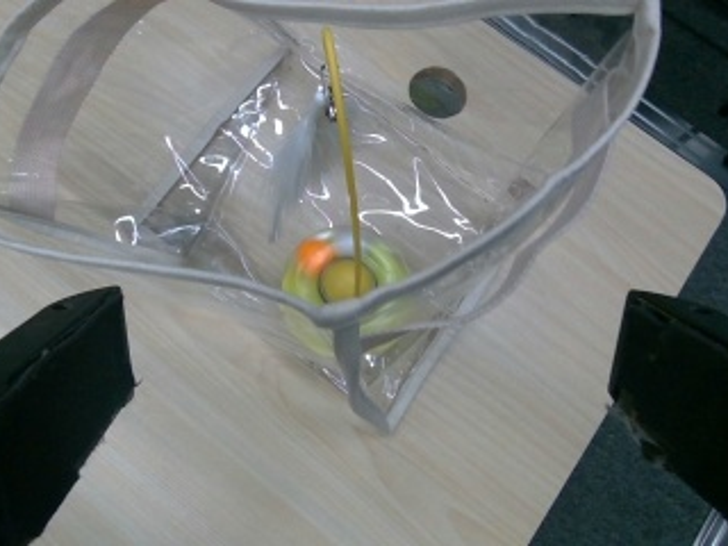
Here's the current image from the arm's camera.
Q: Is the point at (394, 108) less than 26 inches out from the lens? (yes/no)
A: Yes.
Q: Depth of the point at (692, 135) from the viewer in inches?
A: 46.9 inches.
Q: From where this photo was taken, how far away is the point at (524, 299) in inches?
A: 15.4 inches.
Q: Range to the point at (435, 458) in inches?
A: 14.0 inches.
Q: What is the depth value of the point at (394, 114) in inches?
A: 16.1 inches.
